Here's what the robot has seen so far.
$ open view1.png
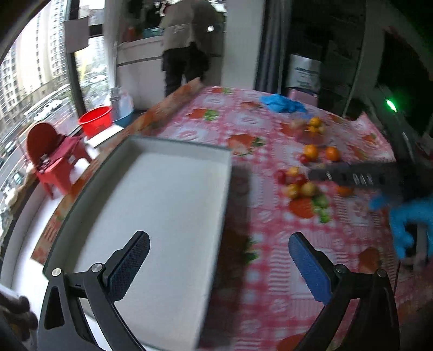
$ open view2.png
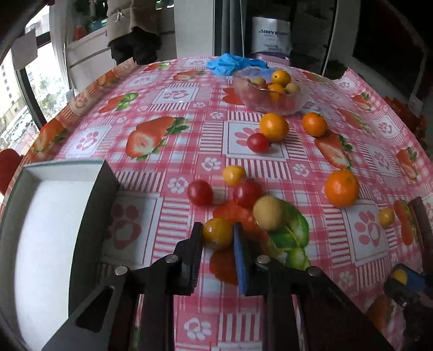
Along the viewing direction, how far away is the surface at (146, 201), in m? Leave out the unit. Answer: 0.145
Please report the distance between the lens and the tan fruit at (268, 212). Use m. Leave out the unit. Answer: 0.118
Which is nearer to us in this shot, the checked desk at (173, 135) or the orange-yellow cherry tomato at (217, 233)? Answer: orange-yellow cherry tomato
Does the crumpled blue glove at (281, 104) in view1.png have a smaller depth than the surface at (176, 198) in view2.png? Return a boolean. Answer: false
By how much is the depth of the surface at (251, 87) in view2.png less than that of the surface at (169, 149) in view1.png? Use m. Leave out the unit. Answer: 0.106
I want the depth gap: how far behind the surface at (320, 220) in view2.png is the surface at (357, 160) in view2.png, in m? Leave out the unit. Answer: 0.050
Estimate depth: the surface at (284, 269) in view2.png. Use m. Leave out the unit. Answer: 0.069
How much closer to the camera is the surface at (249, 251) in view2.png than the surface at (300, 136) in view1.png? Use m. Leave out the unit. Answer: 0.274
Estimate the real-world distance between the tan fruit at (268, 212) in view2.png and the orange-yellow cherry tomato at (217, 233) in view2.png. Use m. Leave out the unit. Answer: 0.040
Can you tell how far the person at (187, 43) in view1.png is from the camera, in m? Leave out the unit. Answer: 0.853
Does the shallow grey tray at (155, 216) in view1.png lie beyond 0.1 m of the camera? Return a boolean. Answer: true
